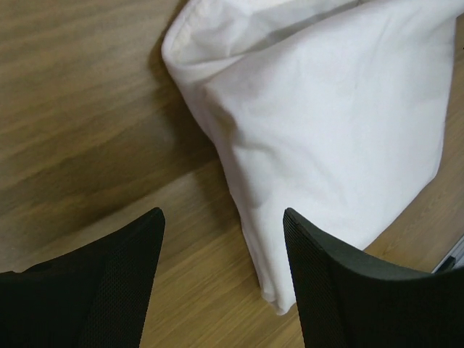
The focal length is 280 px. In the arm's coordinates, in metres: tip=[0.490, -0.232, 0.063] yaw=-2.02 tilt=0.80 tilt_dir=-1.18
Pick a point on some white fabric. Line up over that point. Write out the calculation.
White fabric: pixel (317, 97)
Spot straight below the gripper: (190, 192)
Gap right in the picture ≈ 0.065 m
Gap up in the picture ≈ 0.057 m
Picture right, in the arm's axes = (cos(yaw), sin(yaw)) = (cos(-2.02), sin(-2.02)) = (-0.434, -0.901)
Picture up, in the arm's axes = (-sin(yaw), cos(yaw)) = (0.901, -0.434)
Move = gap right × picture right + gap up × picture up = 0.065 × (-0.434, -0.901) + 0.057 × (0.901, -0.434) = (0.023, -0.083) m
New position = tip + move = (0.490, -0.232) + (0.023, -0.083) = (0.513, -0.315) m
Distance to move = √(0.023² + (-0.083)²) = 0.086 m
Lined up to begin with (within 0.02 m)? 0.086 ≥ 0.02, so no
